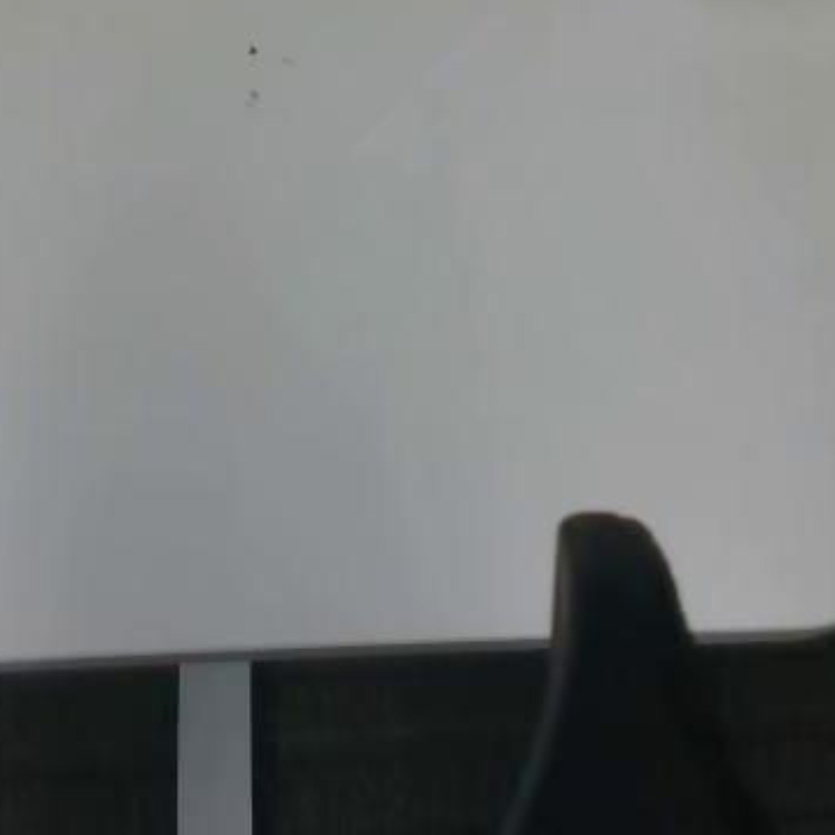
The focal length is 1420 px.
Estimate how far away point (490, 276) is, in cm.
52.5
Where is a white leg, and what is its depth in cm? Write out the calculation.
Pixel: (215, 787)
Opposite edges: (178, 748), (250, 748)
Apparent size = 250 - 178 = 72 px
Physical size ≈ 6.5 cm
Distance from the camera = focal length × physical size / apparent size = 1420 × 6.5 / 72 = 128.2 cm
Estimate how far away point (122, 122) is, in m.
0.558
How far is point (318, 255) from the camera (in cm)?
53.1
